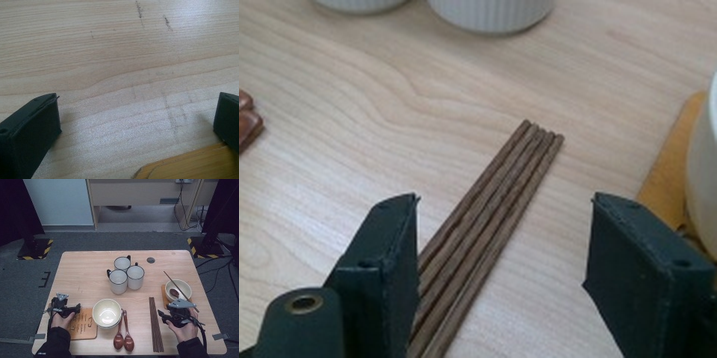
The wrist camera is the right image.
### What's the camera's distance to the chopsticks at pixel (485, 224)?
19.7cm

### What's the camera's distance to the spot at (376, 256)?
7.4cm

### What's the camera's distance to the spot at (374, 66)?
25.7cm

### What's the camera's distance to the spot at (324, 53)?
26.3cm

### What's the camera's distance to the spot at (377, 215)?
9.1cm

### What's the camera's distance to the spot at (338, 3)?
27.2cm

